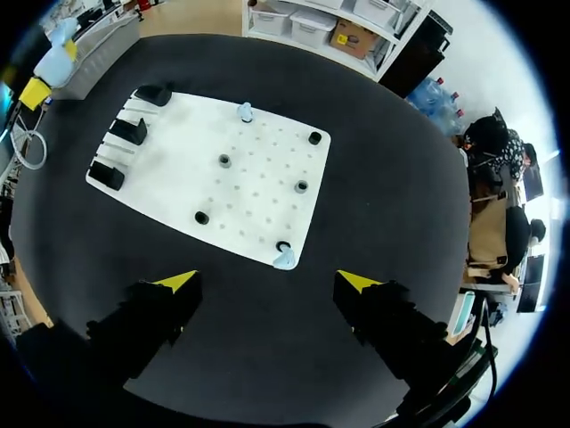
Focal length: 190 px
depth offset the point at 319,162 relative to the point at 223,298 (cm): 3
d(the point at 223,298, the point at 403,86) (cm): 195
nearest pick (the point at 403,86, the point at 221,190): point at 221,190
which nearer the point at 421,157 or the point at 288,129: point at 288,129
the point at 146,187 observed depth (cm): 17
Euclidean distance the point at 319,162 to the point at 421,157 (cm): 20
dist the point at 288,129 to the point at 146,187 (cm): 17
